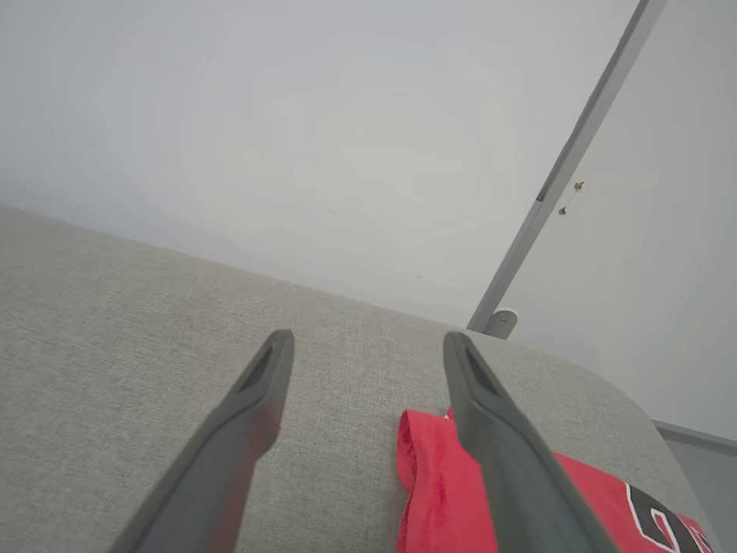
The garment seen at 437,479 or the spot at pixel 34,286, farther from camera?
spot at pixel 34,286
